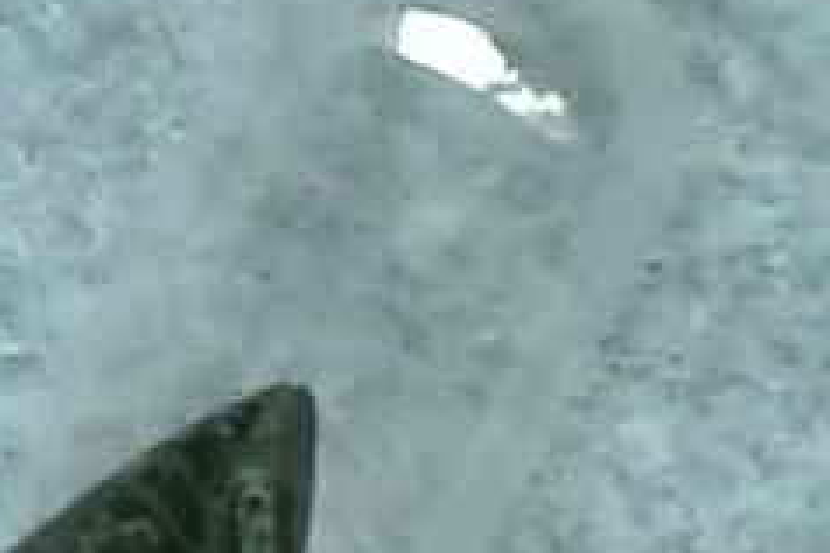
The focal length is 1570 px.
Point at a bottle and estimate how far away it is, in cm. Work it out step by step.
Pixel: (415, 239)
Edge pixels: (163, 228), (561, 419)
Size in the image = sqrt((561 - 163)^2 + (419 - 228)^2) = 441 px
Physical size: about 4.7 cm
Depth = focal length * physical size / size in the image = 1570 * 4.7 / 441 = 16.7 cm
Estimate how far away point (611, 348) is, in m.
0.16
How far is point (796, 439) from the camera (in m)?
0.15
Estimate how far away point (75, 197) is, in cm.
17.0
